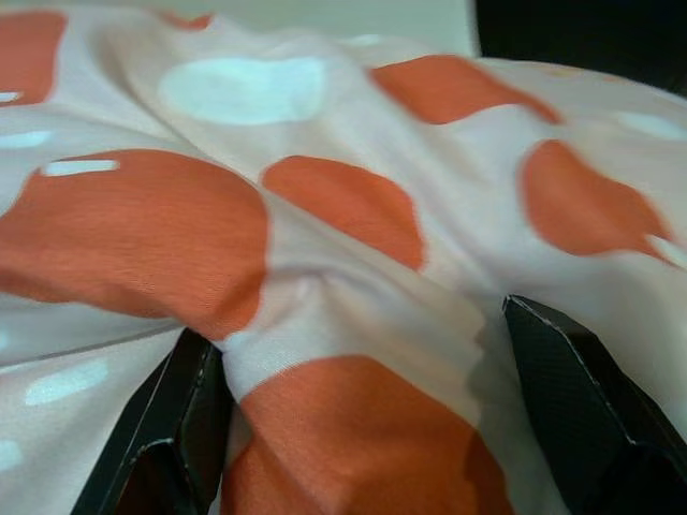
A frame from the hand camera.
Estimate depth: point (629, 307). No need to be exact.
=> 9 cm
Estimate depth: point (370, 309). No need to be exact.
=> 9 cm
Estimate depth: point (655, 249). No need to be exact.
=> 10 cm
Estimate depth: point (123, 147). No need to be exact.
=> 10 cm
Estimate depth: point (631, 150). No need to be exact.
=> 12 cm
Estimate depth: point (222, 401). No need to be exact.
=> 8 cm
